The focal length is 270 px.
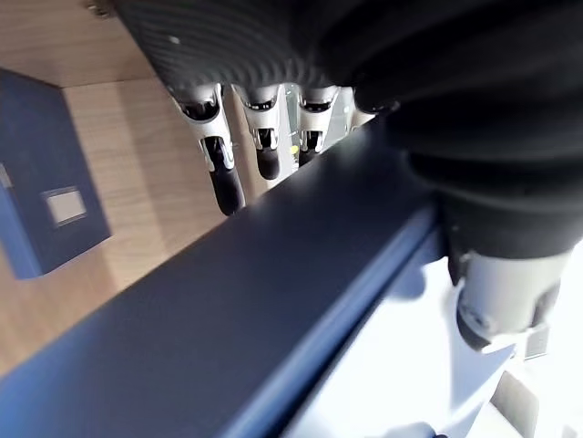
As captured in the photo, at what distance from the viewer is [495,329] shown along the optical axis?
0.269ft

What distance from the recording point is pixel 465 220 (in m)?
0.074

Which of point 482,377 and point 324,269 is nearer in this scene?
point 324,269

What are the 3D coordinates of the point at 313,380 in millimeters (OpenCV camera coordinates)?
(4, 39, 71)

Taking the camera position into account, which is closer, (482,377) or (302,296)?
(302,296)

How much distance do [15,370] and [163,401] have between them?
0.131ft

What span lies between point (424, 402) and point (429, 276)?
64mm

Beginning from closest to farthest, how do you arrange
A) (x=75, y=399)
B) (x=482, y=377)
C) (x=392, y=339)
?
(x=75, y=399)
(x=392, y=339)
(x=482, y=377)

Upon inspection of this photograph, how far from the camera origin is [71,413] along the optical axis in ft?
0.197

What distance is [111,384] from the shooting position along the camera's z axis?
64mm

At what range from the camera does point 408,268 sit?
0.078 meters

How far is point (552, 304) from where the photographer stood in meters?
0.071

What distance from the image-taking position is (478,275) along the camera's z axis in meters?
0.078

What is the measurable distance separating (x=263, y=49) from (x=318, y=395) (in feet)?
0.286

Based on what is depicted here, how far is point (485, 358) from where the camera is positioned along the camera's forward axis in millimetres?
154

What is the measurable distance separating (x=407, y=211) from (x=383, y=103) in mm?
31

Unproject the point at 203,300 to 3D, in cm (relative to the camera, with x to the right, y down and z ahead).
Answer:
(-2.6, 2.0, 7.5)

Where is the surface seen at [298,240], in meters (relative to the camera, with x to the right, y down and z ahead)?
(0.000, 0.004, 0.081)

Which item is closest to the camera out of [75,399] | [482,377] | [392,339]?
[75,399]

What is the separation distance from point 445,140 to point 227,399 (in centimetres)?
7.4

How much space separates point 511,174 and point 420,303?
1.84 inches

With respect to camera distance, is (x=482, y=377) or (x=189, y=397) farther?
(x=482, y=377)

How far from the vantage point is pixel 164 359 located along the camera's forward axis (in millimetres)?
68
